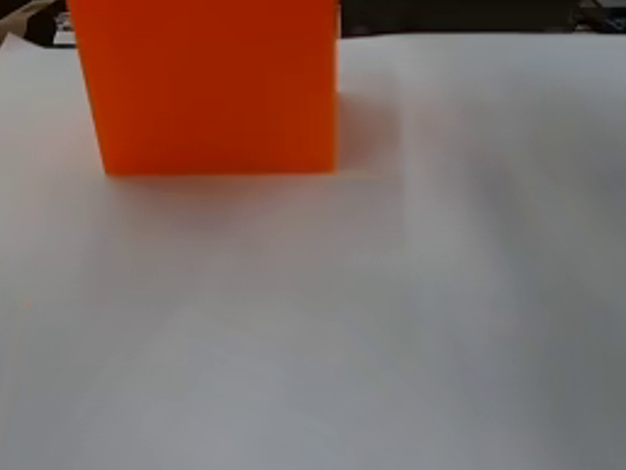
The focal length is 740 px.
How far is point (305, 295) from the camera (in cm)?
13.0
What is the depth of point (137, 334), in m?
0.124
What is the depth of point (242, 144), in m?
0.162
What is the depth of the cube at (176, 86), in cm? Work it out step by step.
Actual size ≈ 5.3 cm
Edges: (86, 86), (337, 86)
Apparent size = 337 - 86 = 251 px
Distance from the camera = focal length × actual size / apparent size = 740 × 5.3 / 251 = 15.6 cm
